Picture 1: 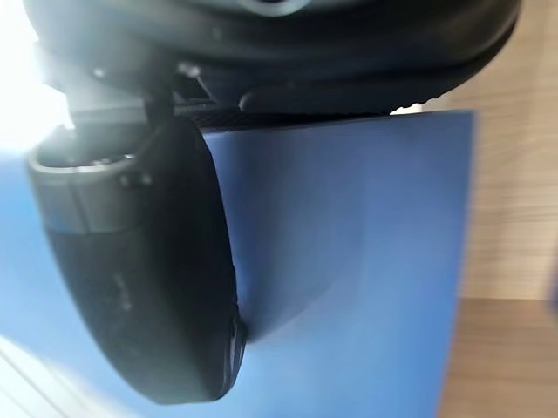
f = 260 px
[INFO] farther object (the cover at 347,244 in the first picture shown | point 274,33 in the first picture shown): cover at 347,244 in the first picture shown
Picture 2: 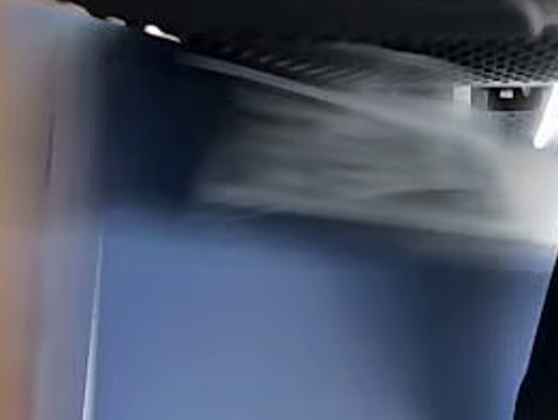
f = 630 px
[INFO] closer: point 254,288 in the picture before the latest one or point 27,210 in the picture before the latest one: point 254,288 in the picture before the latest one
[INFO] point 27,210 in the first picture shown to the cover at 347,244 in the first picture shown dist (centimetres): 16.6
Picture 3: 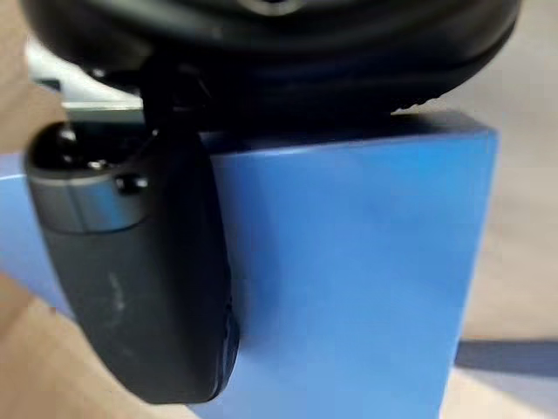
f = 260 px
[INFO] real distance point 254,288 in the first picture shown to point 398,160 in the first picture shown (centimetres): 7.3
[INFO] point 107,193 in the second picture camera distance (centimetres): 9.3
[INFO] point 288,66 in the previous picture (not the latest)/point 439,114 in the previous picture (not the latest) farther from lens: point 439,114 in the previous picture (not the latest)
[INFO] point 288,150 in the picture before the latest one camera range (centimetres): 9.8
